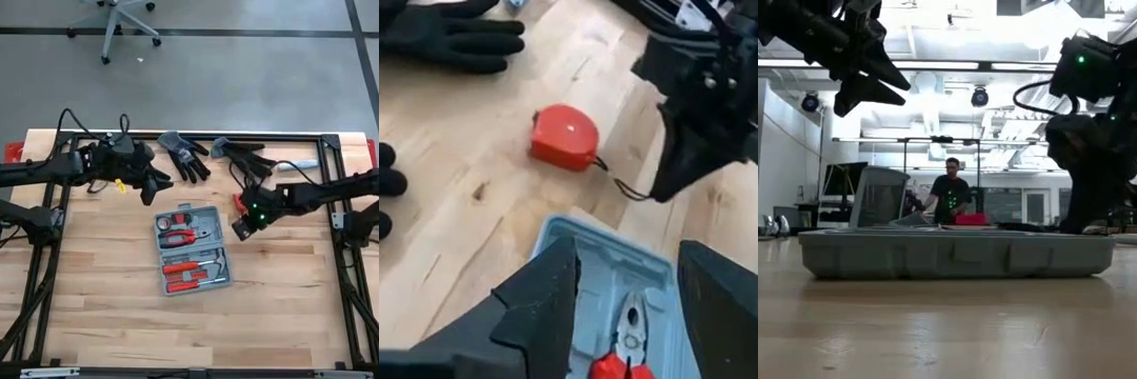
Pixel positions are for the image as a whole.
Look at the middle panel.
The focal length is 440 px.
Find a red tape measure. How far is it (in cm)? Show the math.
Position in the image: (560, 137)
Opposite edges: (531, 130), (597, 143)
Apparent size = √((597 − 531)² + (143 − 130)²) = 67 px
Real size ≈ 6.1 cm
Depth = focal length × real size ÷ apparent size = 440 × 6.1 ÷ 67 = 40.1 cm
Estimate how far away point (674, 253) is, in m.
0.393
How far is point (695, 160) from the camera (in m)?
0.346
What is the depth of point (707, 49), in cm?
29.6
